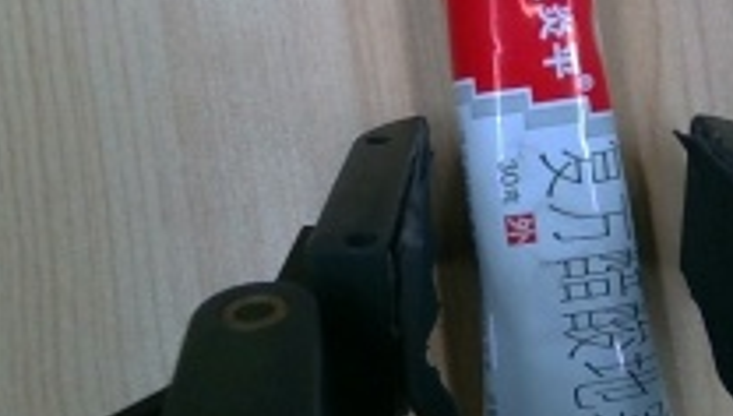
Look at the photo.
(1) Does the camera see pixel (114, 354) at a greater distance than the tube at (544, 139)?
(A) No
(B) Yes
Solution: (B) Yes
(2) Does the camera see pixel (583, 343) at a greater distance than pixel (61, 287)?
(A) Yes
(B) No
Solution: (B) No
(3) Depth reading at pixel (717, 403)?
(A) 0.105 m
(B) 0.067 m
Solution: (A) 0.105 m
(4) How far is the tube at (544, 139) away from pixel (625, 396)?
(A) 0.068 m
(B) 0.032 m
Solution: (B) 0.032 m
